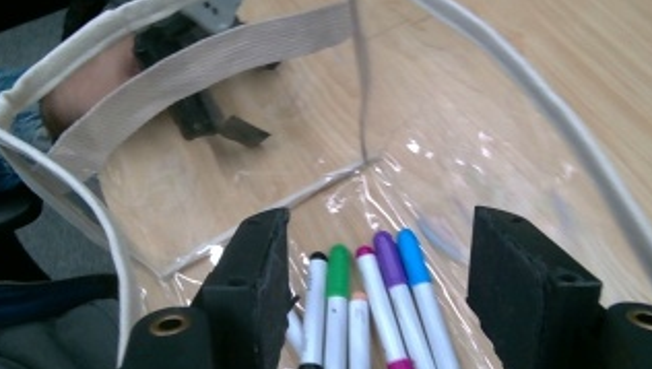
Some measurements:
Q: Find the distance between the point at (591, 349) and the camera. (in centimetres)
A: 6.9 cm
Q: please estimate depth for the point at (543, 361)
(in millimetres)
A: 72 mm
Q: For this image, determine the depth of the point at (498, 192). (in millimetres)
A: 369 mm
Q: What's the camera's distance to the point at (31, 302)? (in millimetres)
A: 428 mm
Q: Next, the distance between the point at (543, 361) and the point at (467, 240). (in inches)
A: 11.4 in
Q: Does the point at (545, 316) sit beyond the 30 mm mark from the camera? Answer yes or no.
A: Yes
